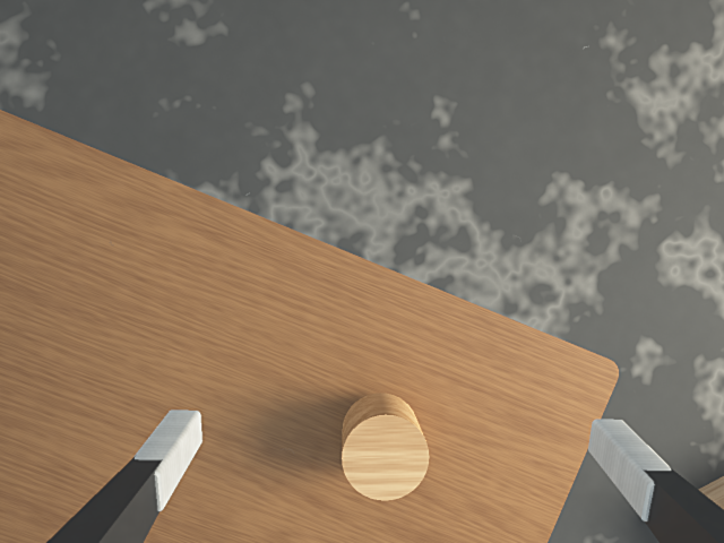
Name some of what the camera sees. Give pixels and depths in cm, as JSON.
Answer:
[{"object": "cylinder", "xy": [384, 447], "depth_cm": 20.8}]

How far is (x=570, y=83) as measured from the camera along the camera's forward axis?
23.6 centimetres

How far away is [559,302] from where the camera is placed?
0.241m

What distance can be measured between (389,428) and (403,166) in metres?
0.128

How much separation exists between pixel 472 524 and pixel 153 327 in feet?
0.646

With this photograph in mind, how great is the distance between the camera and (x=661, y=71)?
0.780ft

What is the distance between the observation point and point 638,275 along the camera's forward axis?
0.242m

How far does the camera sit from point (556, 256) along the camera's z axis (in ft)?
0.788

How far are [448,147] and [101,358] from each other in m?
0.207

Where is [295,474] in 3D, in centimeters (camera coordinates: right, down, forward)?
(-3.5, 10.6, 24.0)

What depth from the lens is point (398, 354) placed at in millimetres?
239

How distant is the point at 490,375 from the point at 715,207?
0.486 ft

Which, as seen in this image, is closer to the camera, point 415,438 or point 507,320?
point 415,438

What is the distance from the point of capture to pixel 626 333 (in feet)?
0.799

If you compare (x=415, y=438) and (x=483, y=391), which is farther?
(x=483, y=391)

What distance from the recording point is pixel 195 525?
0.786ft

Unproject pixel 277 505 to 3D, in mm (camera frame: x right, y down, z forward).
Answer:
(-44, 122, 241)
